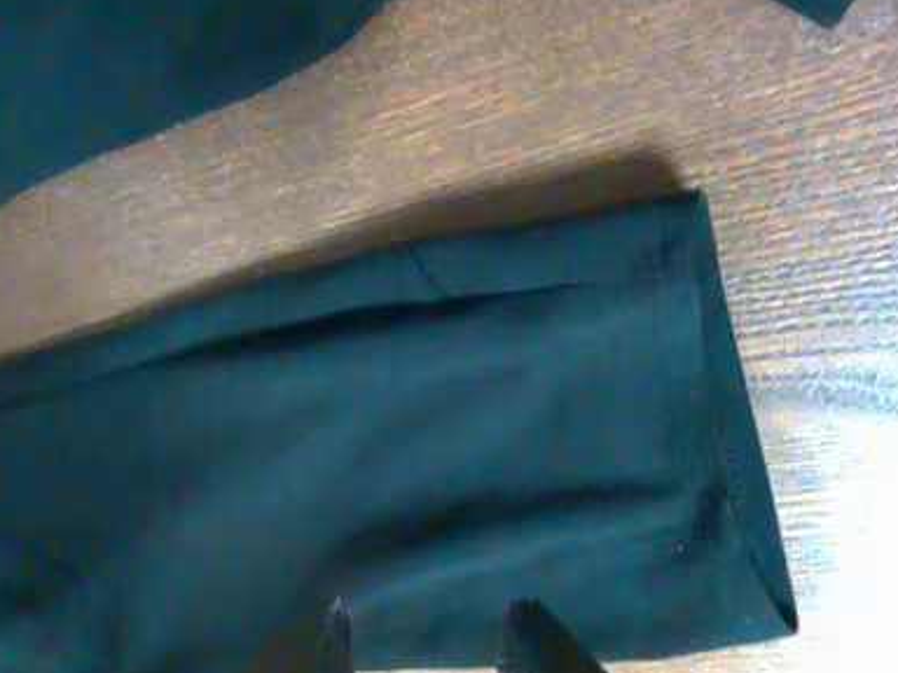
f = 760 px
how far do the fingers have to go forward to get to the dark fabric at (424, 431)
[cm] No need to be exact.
12
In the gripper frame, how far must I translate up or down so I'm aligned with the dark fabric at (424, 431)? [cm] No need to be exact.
down by 4
